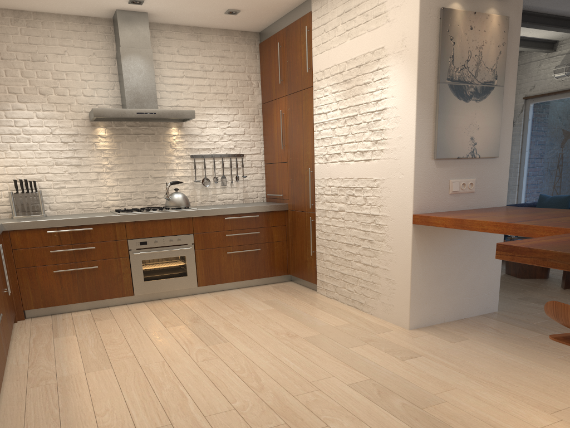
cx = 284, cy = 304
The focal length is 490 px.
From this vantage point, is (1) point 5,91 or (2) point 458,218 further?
(1) point 5,91

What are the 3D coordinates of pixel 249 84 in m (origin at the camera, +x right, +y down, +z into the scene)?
(-0.41, -2.55, 5.63)

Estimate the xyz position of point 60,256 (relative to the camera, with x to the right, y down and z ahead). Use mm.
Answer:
(-2131, -460, 4604)

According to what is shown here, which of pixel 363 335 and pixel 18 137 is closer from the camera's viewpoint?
pixel 363 335

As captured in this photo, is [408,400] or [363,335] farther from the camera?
[363,335]

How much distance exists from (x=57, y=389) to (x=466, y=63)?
3.62m

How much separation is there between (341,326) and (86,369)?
78.5 inches

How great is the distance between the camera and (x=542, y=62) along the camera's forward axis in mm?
7666

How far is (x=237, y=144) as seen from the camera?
5.72 meters

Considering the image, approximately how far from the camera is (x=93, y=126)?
5.02 m

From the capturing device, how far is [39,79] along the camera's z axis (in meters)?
4.73

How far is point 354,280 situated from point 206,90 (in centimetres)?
281

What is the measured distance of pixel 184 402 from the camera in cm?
280

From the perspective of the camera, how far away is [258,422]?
8.34ft

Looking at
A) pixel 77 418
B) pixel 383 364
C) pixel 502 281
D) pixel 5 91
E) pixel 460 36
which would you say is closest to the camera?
pixel 77 418

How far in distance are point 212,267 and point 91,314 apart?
4.38ft

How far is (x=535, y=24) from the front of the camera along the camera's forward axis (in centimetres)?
598

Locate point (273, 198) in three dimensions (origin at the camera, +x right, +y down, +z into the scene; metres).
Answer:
(-0.14, -1.28, 5.83)

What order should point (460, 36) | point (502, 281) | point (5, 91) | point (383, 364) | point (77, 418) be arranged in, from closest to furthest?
point (77, 418) → point (383, 364) → point (460, 36) → point (5, 91) → point (502, 281)

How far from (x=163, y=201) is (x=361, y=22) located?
2786 millimetres

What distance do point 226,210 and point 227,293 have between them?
2.95 ft

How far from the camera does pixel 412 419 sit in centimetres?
251

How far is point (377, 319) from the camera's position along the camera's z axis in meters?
4.22
